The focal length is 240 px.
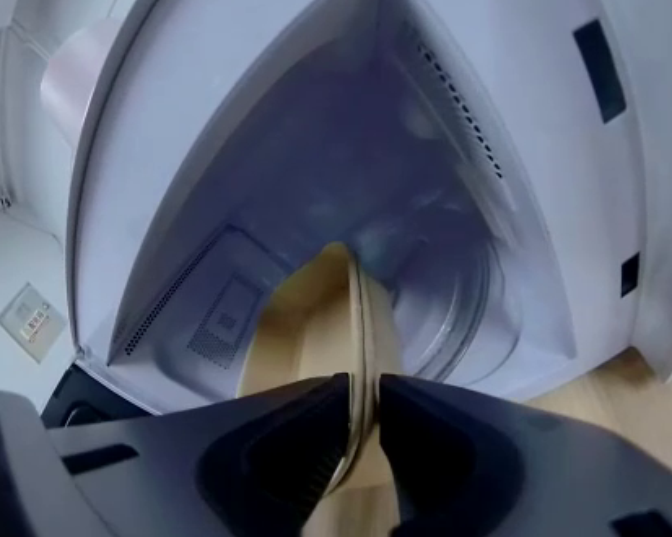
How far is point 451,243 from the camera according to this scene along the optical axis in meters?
0.234

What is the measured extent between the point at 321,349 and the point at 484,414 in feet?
0.383

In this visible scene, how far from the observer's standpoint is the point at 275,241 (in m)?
0.390

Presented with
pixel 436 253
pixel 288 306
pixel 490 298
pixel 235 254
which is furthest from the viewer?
pixel 235 254

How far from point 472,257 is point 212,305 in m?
0.310

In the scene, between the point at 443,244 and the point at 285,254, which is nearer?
the point at 443,244

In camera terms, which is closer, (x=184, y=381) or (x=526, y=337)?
(x=526, y=337)

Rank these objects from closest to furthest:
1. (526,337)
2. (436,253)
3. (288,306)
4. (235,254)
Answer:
1. (526,337)
2. (288,306)
3. (436,253)
4. (235,254)

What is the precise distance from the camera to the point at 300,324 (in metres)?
0.189

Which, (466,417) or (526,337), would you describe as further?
(526,337)

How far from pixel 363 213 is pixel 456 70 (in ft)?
1.002

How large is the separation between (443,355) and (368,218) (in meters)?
0.235

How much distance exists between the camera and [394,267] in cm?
28.2

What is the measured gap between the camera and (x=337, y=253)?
0.179m

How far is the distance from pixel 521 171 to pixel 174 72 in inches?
3.31

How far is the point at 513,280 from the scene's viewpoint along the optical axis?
15.4 centimetres

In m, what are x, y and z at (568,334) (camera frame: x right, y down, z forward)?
(0.114, 0.034, 0.089)

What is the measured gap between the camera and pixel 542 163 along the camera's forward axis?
46mm

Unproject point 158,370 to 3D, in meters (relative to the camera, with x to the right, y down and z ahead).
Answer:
(-0.168, 0.095, 0.201)

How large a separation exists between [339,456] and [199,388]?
20.1 centimetres

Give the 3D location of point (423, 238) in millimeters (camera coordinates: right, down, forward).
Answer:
(102, -35, 274)

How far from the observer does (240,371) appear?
0.953 ft

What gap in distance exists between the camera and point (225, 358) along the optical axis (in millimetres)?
286
